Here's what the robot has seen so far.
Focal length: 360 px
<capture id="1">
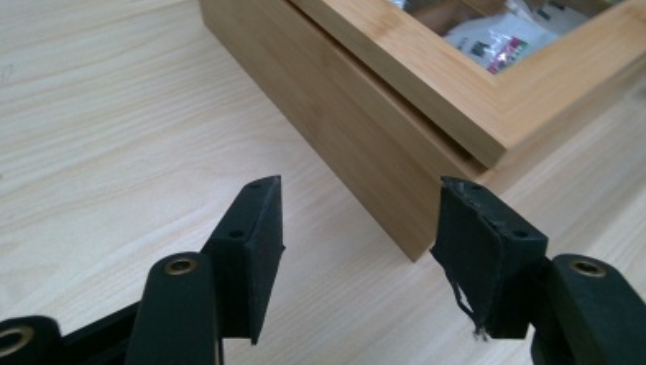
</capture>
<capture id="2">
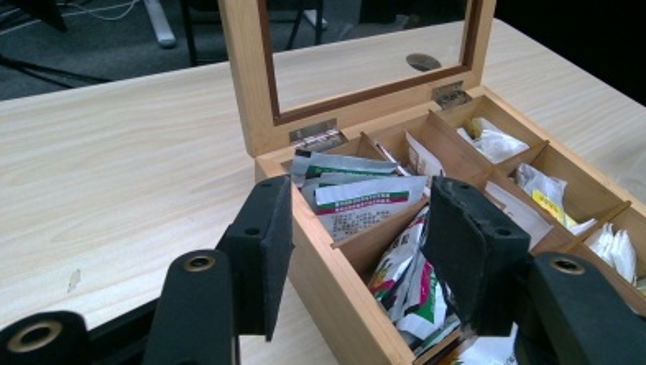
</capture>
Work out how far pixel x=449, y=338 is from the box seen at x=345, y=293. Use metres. 0.05 m
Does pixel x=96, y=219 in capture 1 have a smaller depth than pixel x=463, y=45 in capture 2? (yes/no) Yes
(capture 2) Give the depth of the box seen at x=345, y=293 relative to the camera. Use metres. 0.18 m
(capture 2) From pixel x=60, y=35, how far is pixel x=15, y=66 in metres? 0.26 m
